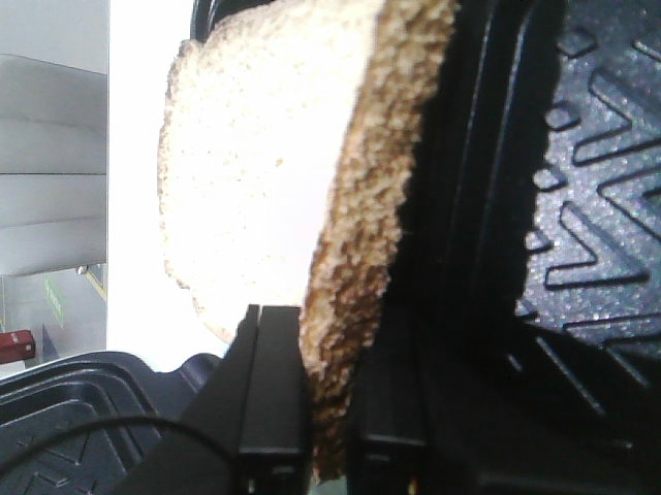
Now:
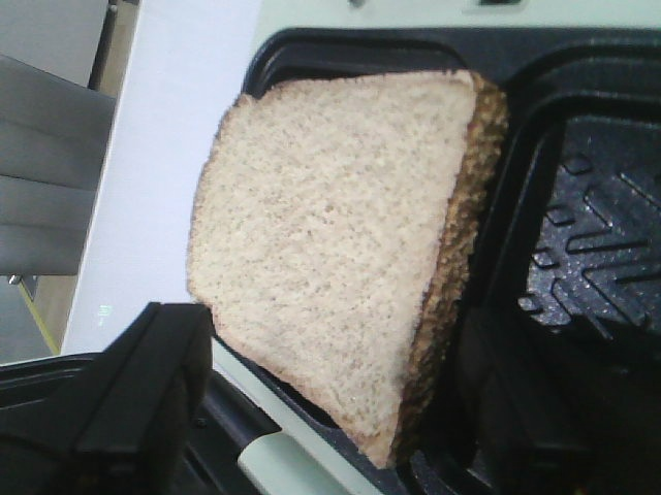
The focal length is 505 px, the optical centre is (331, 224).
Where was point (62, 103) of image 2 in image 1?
[77, 93]
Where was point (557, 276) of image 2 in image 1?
[565, 199]
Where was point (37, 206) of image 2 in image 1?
[76, 199]
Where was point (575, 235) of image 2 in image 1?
[584, 140]
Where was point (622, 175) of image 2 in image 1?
[639, 45]
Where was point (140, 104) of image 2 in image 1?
[127, 78]
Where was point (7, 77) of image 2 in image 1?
[19, 77]
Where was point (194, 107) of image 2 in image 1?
hidden
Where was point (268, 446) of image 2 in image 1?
hidden
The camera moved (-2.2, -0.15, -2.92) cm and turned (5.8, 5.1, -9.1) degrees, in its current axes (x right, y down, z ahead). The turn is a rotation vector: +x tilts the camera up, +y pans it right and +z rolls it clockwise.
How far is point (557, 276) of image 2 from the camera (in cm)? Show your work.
Match in image 1: (565, 199)
Lens distortion: small
Without the rotation = (565, 199) rotated by (-5.8, -5.1, 9.1) degrees = (510, 283)
Parallax in x = 510 - 557 = -47 px
Pixels from centre = 510 - 331 = 179 px
Depth = (focal length · move right - pixels from centre · move ahead) / parallax = (505 · (-2.2) - 179 · (-2.92)) / (-47) = (-1111 - (-522.68)) / (-47) = -588.32 / (-47) = 12.5 cm
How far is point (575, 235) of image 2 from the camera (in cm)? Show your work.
Match in image 1: (584, 140)
Lens distortion: small
Without the rotation = (584, 140) rotated by (-5.8, -5.1, 9.1) degrees = (534, 229)
Parallax in x = 534 - 575 = -41 px
Pixels from centre = 534 - 331 = 203 px
Depth = (focal length · move right - pixels from centre · move ahead) / parallax = (505 · (-2.2) - 203 · (-2.92)) / (-41) = (-1111 - (-592.76)) / (-41) = -518.24 / (-41) = 12.6 cm
